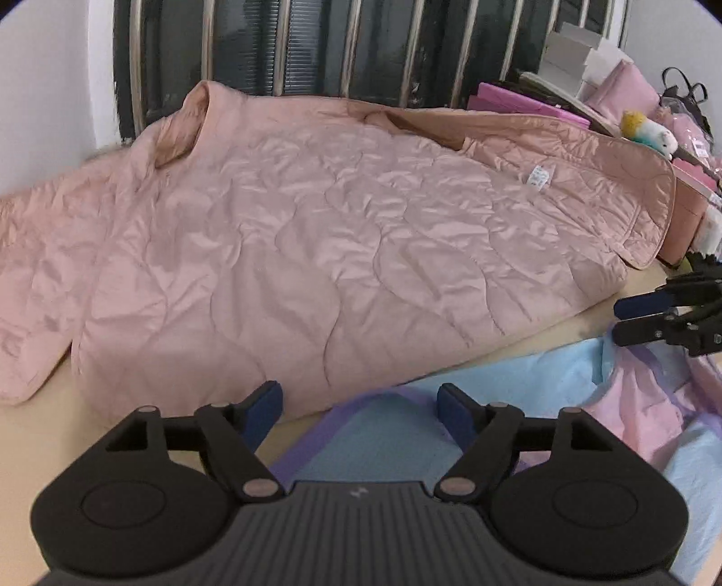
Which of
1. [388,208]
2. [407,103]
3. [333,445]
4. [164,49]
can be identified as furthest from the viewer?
[407,103]

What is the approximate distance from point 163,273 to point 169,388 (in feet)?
0.303

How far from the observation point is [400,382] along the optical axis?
178 millimetres

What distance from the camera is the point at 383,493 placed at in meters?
0.058

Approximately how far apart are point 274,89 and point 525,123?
17.85 inches

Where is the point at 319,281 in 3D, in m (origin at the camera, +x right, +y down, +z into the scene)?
(-0.027, -0.017, 0.223)

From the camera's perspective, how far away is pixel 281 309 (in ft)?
0.649

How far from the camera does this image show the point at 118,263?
0.616 ft

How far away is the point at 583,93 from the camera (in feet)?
1.703

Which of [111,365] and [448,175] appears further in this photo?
[448,175]

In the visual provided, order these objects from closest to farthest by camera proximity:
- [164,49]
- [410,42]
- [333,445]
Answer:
[333,445], [164,49], [410,42]

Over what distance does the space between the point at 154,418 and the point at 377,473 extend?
9.6cm

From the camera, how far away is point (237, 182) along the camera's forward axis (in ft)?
1.064

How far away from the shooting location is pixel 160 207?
10.66 inches

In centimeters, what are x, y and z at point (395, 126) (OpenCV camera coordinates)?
(6.5, -33.4, 56.1)

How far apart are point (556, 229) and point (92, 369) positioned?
450 mm

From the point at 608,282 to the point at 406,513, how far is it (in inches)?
13.39

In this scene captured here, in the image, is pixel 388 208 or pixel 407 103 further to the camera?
pixel 407 103

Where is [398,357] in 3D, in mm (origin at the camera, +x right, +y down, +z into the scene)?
(21, 28, 185)

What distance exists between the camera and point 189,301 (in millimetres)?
192

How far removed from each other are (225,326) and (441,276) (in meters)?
0.154

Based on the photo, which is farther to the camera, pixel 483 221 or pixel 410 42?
pixel 410 42

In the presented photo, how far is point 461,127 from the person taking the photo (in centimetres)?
50.3
